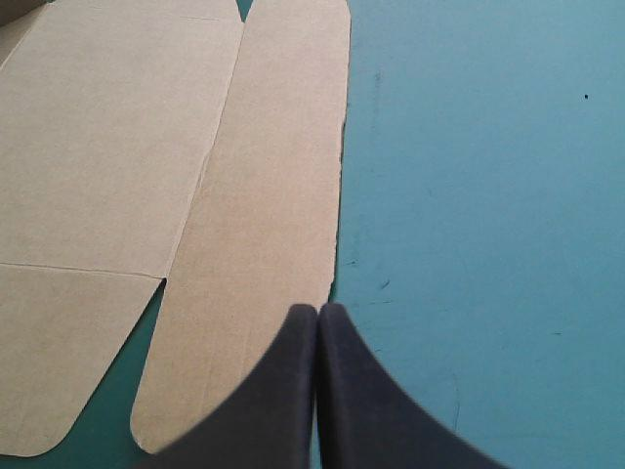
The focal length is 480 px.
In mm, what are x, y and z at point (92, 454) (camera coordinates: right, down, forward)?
(-102, 113, 226)

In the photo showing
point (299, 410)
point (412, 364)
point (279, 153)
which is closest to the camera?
point (299, 410)

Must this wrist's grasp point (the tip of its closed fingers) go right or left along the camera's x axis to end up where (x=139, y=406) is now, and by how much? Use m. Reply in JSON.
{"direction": "left", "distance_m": 0.085}

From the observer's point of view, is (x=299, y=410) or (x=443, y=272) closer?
(x=299, y=410)

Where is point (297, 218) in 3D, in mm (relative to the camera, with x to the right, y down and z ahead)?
(-9, 4, 301)

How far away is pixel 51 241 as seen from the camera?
296 mm

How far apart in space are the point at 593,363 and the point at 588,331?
0.02 metres

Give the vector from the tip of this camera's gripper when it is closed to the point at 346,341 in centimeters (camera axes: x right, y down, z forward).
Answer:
(0.6, -0.6, -2.4)

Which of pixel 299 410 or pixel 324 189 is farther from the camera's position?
pixel 324 189

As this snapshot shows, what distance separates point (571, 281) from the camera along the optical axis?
25.5cm

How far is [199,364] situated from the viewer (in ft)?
0.81

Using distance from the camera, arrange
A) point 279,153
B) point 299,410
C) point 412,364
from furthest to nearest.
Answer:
point 279,153
point 412,364
point 299,410

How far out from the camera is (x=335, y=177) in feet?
1.03

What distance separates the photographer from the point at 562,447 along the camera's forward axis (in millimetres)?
209

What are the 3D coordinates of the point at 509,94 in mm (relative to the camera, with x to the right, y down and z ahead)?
(144, -85, 353)

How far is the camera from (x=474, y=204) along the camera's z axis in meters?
0.29

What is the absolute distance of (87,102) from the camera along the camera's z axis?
14.68 inches

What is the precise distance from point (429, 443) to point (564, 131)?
312 millimetres

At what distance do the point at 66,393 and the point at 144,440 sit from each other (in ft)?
0.16

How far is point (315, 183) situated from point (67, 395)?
17.9 cm

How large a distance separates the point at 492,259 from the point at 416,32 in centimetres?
23.3

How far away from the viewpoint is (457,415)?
0.22 metres

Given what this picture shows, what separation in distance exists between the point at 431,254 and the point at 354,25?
0.25 meters

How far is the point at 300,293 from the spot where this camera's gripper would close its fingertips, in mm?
144

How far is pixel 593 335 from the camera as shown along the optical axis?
236 millimetres

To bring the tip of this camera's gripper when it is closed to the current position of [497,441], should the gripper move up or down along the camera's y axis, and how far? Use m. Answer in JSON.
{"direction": "down", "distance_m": 0.068}
